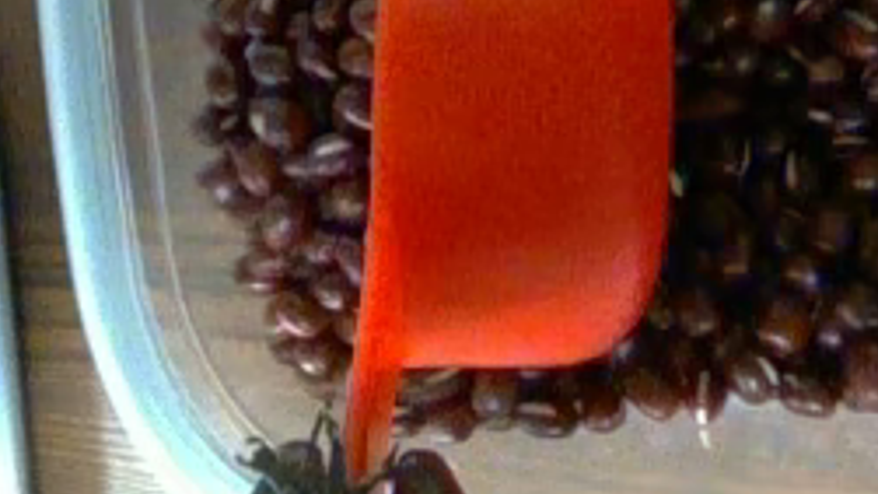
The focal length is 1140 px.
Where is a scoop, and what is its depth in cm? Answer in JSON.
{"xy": [522, 33], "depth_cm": 10.4}
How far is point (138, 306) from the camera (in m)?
0.147
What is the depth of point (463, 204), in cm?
10.3
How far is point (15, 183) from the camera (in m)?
0.292
